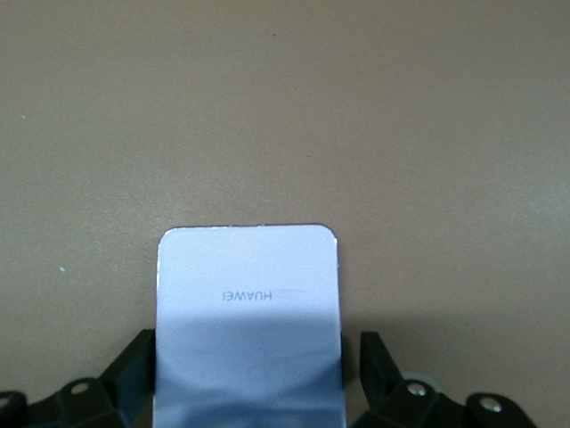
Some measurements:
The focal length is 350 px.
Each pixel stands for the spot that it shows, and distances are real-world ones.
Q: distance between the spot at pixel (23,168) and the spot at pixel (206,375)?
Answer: I'd say 5.1 inches.
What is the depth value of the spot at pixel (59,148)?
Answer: It's 6.5 inches away.
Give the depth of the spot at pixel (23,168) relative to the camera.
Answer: About 6.4 inches.
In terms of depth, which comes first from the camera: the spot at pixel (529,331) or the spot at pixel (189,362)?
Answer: It's the spot at pixel (189,362).
